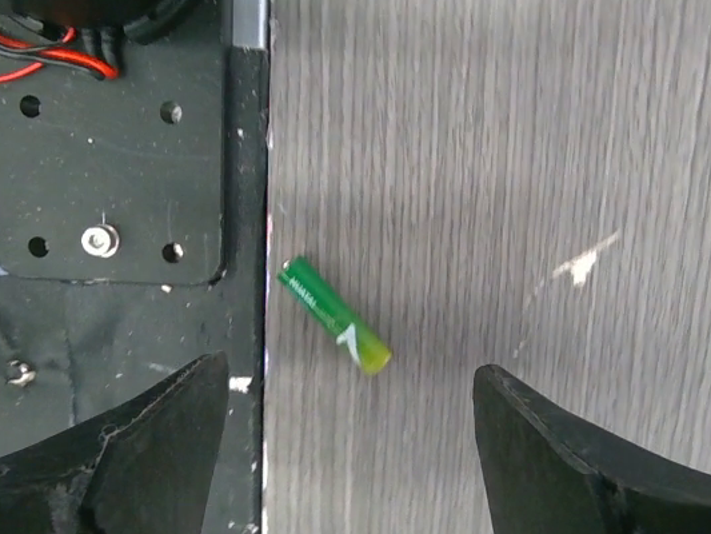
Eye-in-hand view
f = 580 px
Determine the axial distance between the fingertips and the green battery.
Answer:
0.035 m
